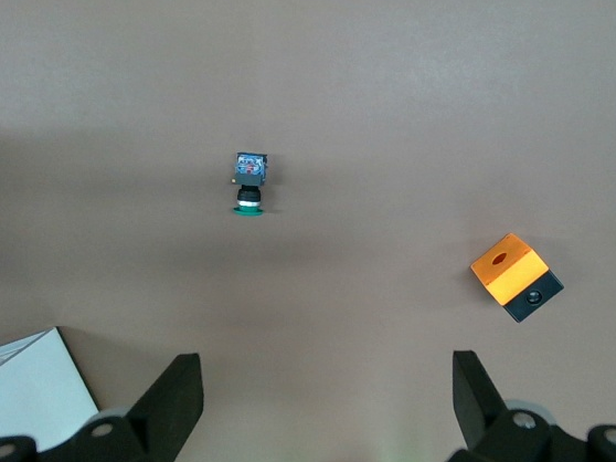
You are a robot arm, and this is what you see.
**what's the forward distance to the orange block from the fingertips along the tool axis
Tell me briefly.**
13.2 inches ahead.

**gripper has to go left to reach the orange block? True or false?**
false

